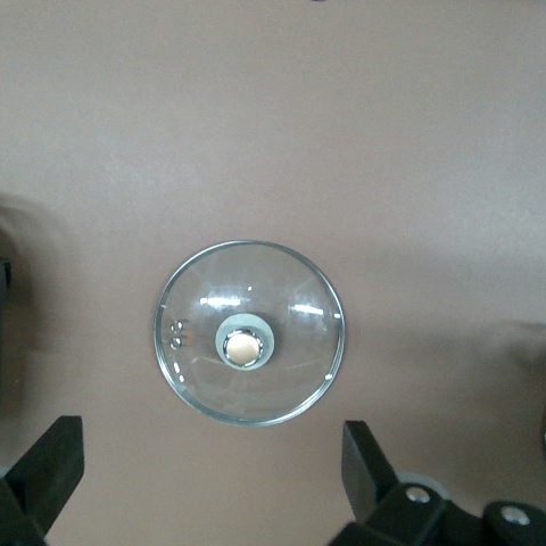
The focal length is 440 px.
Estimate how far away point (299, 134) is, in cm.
52.6
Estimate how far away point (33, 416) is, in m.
0.603
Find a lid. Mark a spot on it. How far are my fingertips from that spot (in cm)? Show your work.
Where the fingertips would meet: at (213, 444), depth ≈ 16.4 cm
Lid: at (248, 297), depth ≈ 55.5 cm
Forward = object depth − fingertip depth = 55.5 − 16.4 = 39.1 cm
Right of the fingertips ≈ 1.9 cm
Down from the fingertips ≈ -3.8 cm
Distance = √(forward² + right² + down²) = √(39.1² + 1.9² + (-3.8)²) = 39.3 cm
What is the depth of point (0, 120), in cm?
55.2
